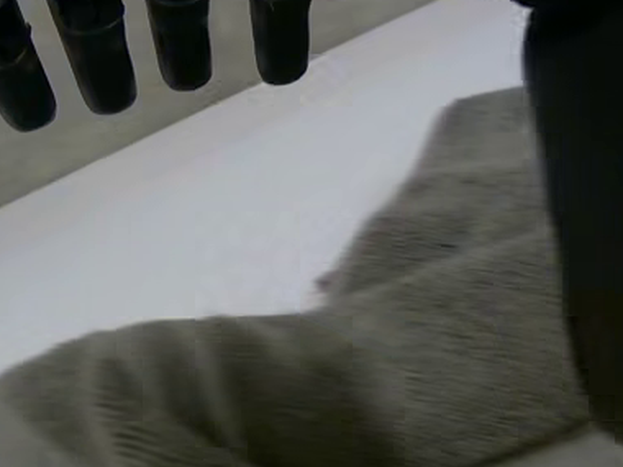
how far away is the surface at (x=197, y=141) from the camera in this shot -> 25.9 inches
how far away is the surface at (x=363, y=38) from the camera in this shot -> 31.3 inches
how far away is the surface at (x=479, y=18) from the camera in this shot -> 28.5 inches
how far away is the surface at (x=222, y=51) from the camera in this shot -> 29.0 inches
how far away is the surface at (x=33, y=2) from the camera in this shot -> 25.0 inches
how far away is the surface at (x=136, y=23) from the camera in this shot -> 26.8 inches
